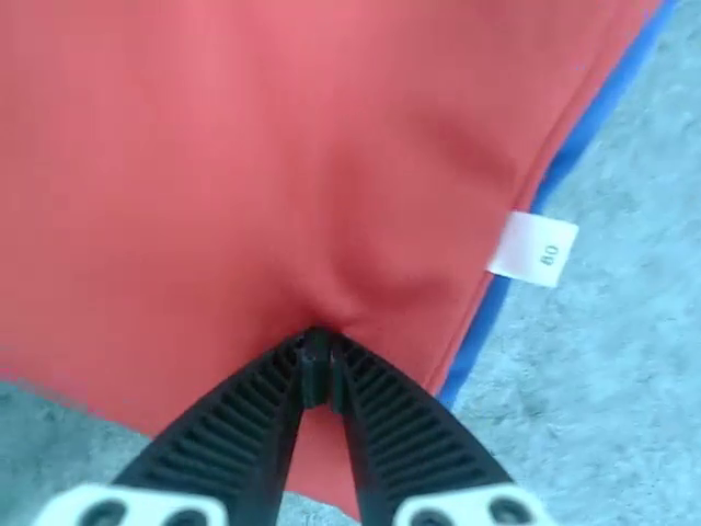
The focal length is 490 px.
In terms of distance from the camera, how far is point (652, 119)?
0.215 m

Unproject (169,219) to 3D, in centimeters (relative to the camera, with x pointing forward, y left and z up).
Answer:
(14.2, 5.5, 1.3)

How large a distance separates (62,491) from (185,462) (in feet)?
0.455

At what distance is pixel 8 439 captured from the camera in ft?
0.573

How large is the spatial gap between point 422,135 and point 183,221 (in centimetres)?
7.4

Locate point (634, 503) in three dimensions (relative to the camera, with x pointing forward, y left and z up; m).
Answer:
(0.274, -0.151, -0.133)

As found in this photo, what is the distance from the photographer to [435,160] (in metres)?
0.148

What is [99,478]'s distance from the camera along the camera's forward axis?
0.612 ft

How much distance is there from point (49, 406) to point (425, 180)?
0.153 m

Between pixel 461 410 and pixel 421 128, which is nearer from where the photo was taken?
pixel 421 128

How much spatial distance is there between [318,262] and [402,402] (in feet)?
0.197

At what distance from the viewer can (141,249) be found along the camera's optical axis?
14.3 centimetres

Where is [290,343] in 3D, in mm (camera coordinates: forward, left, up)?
(127, 18, -21)

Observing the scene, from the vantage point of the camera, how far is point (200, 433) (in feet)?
0.299

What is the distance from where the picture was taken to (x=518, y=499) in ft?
0.245

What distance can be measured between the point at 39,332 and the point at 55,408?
0.149 ft

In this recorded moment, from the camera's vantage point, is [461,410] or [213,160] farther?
[461,410]

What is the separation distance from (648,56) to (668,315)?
0.123 meters

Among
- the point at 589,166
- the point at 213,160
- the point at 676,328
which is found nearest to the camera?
the point at 213,160

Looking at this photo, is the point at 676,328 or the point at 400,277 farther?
the point at 676,328

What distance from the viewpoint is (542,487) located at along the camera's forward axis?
253mm

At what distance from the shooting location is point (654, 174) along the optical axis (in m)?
0.223

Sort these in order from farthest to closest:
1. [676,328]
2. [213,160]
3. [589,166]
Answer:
[676,328]
[589,166]
[213,160]
